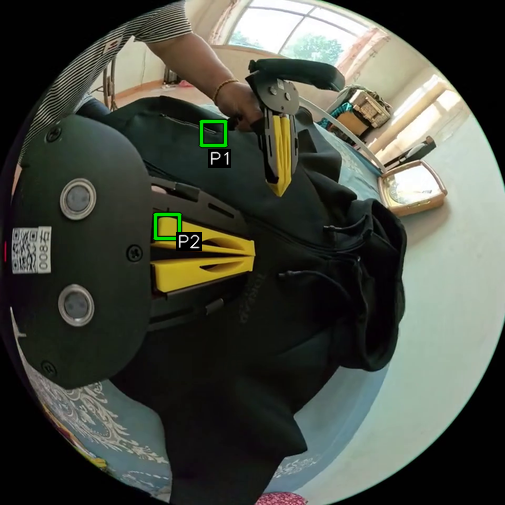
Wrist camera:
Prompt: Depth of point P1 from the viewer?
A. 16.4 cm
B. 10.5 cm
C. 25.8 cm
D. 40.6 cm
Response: C. 25.8 cm

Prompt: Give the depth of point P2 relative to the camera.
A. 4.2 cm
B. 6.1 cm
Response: B. 6.1 cm

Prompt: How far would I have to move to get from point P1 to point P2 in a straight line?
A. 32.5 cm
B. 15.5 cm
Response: A. 32.5 cm

